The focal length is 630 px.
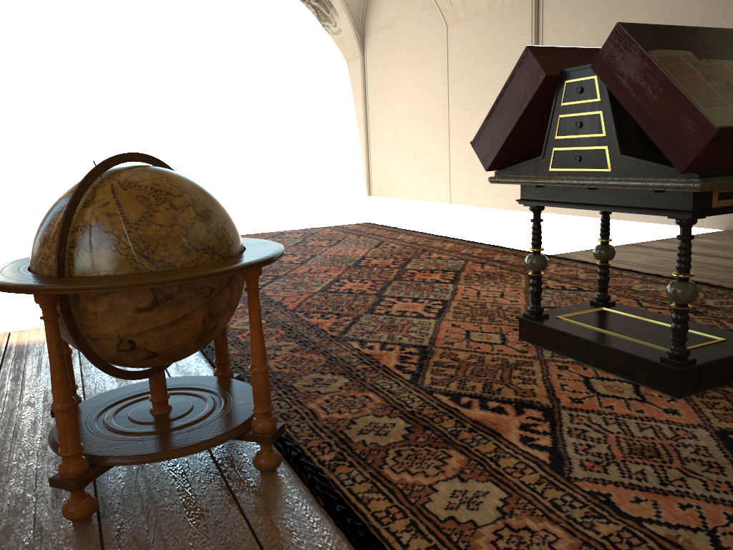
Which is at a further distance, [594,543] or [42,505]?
[42,505]

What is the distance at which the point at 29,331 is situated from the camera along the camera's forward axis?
5.54 m

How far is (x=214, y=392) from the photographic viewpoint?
10.6ft

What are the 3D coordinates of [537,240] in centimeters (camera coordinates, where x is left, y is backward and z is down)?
(-117, -435, -32)

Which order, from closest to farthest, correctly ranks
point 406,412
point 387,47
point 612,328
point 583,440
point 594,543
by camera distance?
point 594,543 → point 583,440 → point 406,412 → point 612,328 → point 387,47

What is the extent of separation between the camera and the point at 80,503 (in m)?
2.52

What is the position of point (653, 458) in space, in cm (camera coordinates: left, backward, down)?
(-126, -278, 75)

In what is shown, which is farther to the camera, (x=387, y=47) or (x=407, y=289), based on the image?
(x=387, y=47)

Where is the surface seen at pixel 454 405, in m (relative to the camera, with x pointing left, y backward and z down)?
(-0.48, -3.45, 0.64)

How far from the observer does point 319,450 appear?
9.90 ft

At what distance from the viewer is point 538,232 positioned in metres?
4.33

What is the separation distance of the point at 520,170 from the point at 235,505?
273 centimetres

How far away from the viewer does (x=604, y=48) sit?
129 inches

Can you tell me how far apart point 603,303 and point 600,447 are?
198 centimetres

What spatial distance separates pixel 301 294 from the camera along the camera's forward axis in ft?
20.9

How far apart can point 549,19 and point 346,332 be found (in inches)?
384

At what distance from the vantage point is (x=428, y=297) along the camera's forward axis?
19.7 feet

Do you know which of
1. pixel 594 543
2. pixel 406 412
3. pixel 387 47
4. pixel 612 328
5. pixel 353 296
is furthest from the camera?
pixel 387 47

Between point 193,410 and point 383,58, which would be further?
point 383,58

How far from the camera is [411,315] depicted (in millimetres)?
5364

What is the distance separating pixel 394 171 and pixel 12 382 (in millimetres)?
15181

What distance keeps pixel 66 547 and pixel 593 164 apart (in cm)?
315

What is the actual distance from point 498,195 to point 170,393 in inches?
467
